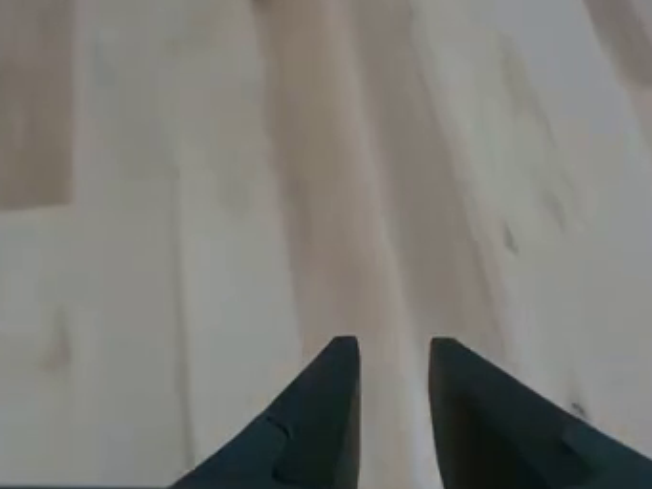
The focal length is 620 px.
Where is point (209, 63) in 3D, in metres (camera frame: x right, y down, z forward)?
(-0.056, -0.087, 0.304)

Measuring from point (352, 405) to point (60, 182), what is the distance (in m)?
0.229

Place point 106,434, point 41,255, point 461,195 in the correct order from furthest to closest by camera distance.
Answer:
point 461,195 > point 41,255 > point 106,434

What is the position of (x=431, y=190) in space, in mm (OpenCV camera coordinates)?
(47, -24, 280)

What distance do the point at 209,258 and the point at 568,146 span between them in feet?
0.574

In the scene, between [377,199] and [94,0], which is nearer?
[377,199]

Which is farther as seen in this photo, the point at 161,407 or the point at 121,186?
the point at 121,186

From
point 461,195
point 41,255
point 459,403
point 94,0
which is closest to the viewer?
point 459,403

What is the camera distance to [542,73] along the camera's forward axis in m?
0.312

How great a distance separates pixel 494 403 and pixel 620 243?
0.735 ft

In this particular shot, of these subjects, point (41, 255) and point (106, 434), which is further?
point (41, 255)

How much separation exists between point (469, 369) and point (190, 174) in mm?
208

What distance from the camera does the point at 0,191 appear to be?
10.56 inches

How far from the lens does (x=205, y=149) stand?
0.927 feet

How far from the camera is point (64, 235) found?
26.1 centimetres

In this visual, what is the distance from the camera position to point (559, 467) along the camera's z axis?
2.47 inches

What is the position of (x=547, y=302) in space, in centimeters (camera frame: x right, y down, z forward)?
(9.3, 2.4, 25.9)

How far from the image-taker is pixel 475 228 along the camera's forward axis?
272mm

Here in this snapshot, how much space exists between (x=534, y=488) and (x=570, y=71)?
11.56 inches

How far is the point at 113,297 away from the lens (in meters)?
0.251

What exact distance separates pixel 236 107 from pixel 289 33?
5.3 centimetres

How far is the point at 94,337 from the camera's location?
0.243 metres

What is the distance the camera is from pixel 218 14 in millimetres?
317
